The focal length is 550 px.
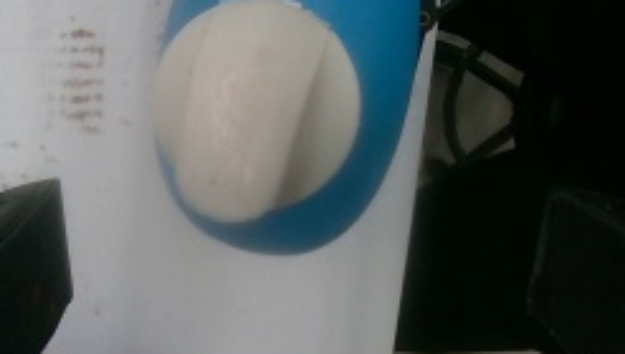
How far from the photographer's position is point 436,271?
54.5cm

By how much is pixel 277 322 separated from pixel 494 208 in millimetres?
245

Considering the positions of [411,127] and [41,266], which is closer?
[41,266]

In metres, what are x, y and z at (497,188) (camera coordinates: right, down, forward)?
(0.173, 0.011, 0.547)

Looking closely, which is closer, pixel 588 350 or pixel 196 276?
pixel 588 350

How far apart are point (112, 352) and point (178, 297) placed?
0.069 meters

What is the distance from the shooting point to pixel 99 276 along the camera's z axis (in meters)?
0.393

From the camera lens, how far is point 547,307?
3.89 inches

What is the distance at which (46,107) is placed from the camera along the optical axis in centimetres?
36.9

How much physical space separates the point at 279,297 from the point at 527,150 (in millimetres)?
293

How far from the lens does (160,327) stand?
0.405 meters

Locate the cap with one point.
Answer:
(251, 125)

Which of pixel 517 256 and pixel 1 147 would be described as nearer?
pixel 1 147

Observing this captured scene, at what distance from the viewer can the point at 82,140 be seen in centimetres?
37.5

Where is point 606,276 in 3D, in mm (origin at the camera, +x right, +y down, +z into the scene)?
(42, 15, 86)

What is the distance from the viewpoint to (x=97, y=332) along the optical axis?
0.400 meters

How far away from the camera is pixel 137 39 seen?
14.50 inches
